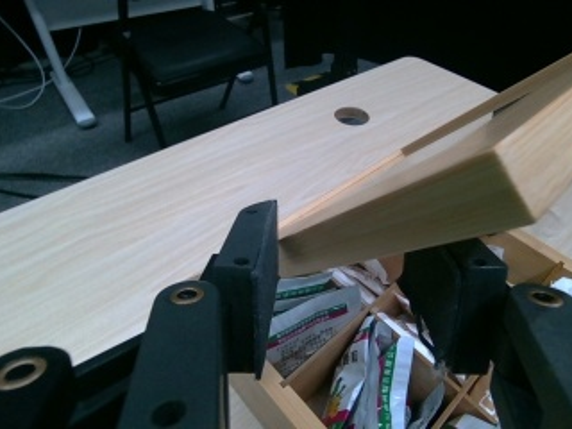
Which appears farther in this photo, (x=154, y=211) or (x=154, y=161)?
(x=154, y=161)

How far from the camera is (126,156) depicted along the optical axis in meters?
1.501

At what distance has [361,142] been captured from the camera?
1.645ft

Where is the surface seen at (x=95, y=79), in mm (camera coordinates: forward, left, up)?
(1912, 908, 647)

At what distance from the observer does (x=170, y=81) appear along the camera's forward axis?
1.099m

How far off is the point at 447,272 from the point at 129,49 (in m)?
1.177

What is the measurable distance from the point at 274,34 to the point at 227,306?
8.183ft

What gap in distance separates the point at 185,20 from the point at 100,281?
1261 mm

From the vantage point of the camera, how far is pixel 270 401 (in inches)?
8.27

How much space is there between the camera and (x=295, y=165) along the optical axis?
46.5 centimetres

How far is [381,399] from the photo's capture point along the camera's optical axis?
0.713ft

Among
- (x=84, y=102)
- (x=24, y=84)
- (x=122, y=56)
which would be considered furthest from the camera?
(x=24, y=84)

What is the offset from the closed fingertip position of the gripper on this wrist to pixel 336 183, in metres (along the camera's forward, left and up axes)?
(0.331, -0.042, 0.043)

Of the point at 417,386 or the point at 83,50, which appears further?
the point at 83,50

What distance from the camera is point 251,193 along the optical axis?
428 mm

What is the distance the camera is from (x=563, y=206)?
41.9 centimetres

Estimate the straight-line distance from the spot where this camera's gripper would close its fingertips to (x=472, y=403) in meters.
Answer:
0.157

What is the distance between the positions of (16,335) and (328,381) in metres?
0.241

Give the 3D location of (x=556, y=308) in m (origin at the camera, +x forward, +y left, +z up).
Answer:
(0.063, -0.047, -0.016)

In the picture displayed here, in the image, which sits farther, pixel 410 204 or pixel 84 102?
pixel 84 102

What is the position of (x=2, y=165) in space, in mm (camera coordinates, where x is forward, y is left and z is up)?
(1443, 1008, 175)

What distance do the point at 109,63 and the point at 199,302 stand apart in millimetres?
2298

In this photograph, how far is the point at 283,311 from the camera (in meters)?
0.237

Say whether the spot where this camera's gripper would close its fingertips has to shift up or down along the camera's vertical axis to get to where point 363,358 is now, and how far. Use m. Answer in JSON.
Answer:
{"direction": "down", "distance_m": 0.076}

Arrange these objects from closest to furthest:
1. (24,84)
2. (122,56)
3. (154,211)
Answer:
(154,211), (122,56), (24,84)

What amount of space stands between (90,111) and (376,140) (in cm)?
150.5

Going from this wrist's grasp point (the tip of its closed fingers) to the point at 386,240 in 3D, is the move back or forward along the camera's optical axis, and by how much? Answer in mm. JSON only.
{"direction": "back", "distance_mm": 35}
